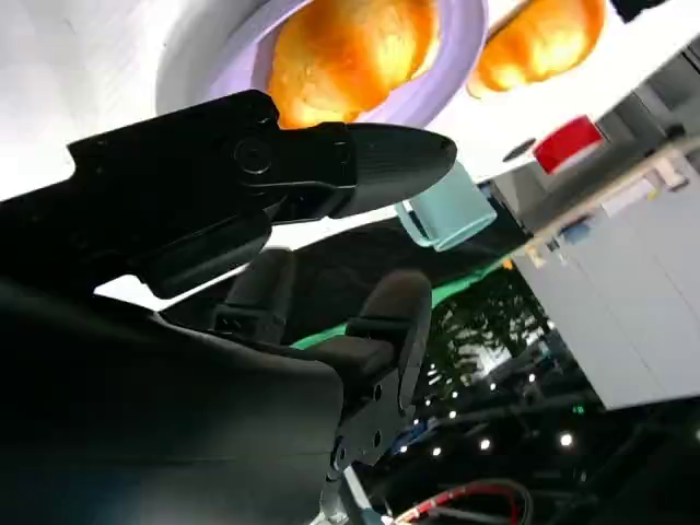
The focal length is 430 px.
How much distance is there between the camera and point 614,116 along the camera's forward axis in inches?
66.86

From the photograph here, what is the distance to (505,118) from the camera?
1.635 feet

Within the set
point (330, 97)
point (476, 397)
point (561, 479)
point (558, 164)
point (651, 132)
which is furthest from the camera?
point (476, 397)

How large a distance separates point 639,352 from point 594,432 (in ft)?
8.649

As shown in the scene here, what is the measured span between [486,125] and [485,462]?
5.249m

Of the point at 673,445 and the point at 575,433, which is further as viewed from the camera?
the point at 575,433

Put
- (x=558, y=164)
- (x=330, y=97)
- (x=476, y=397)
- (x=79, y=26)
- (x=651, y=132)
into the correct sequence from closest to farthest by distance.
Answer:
(x=79, y=26) → (x=330, y=97) → (x=558, y=164) → (x=651, y=132) → (x=476, y=397)

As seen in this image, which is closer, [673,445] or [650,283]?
[650,283]

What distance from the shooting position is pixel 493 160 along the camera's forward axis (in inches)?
24.91

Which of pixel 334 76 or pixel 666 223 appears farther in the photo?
pixel 666 223

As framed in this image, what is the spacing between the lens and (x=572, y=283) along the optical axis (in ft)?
7.430

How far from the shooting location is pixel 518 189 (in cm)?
211.7

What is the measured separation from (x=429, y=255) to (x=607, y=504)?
142.53 inches

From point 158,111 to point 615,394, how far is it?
265.6 cm

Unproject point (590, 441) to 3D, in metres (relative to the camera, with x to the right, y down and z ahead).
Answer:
(2.368, 1.737, 4.194)

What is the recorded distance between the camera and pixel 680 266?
180.8 cm

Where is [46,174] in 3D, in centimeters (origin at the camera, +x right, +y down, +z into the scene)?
(-15.7, -4.7, 22.0)

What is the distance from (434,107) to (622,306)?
2.186 metres

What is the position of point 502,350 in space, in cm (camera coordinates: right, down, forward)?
(146.4, 81.5, 411.3)

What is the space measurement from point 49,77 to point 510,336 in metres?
4.314

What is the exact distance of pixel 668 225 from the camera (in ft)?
5.881

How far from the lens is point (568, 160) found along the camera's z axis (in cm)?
67.1

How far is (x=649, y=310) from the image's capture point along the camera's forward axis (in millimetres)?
1975
